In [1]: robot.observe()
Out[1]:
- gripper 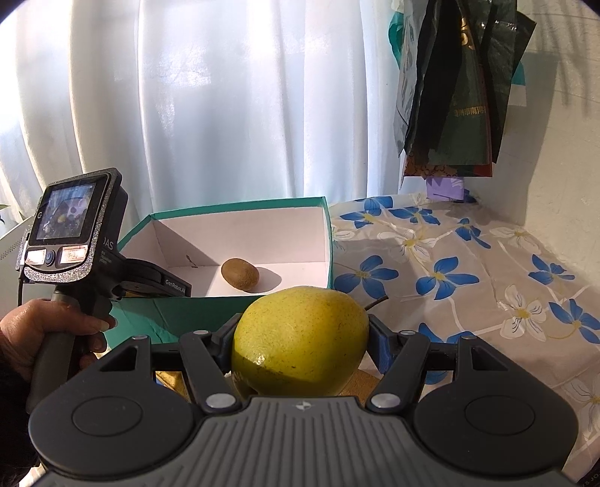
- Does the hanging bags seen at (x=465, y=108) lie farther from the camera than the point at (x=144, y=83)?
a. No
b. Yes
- a. No
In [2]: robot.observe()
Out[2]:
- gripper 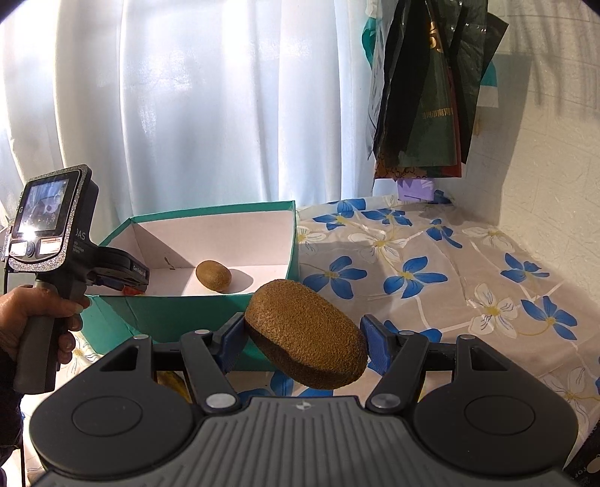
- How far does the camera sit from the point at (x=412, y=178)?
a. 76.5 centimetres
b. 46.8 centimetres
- b. 46.8 centimetres
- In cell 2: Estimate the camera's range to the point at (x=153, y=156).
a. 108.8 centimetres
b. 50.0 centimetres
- b. 50.0 centimetres
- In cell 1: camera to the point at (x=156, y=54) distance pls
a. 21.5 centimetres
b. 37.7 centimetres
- b. 37.7 centimetres
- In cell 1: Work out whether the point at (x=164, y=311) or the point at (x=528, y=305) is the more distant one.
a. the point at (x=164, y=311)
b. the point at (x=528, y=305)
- b. the point at (x=528, y=305)
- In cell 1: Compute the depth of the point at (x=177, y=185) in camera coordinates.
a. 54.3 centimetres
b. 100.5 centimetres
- a. 54.3 centimetres
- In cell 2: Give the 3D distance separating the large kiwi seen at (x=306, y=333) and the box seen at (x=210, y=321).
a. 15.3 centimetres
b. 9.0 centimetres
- a. 15.3 centimetres
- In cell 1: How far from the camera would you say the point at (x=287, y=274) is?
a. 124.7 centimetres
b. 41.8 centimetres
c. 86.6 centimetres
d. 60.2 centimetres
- b. 41.8 centimetres
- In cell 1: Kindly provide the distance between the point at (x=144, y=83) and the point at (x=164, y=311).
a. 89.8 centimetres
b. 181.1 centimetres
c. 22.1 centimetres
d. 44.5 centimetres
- d. 44.5 centimetres
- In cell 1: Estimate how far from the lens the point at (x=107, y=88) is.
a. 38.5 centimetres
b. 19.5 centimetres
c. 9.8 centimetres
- a. 38.5 centimetres
